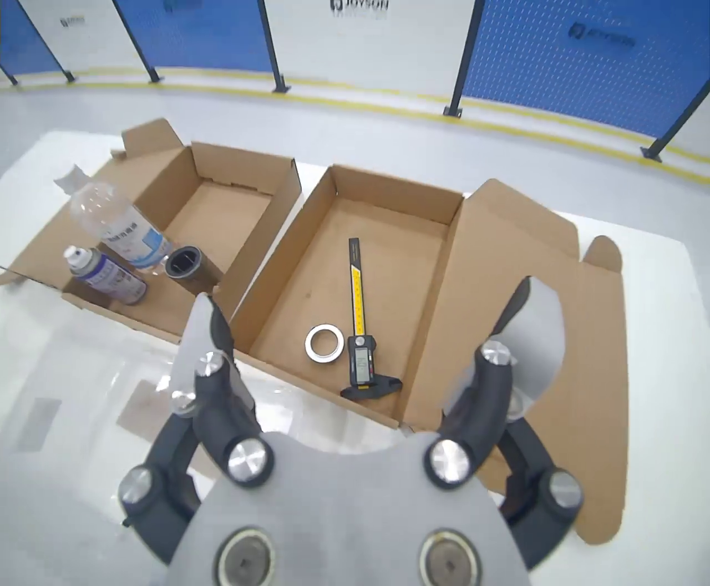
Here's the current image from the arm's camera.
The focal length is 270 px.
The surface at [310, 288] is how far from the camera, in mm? 391 mm
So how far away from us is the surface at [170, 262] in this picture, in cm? 34.0 cm
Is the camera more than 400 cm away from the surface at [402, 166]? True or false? False
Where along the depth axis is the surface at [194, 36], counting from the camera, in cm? 204.1 cm
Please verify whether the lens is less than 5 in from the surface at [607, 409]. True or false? False
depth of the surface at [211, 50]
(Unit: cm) 211.1 cm
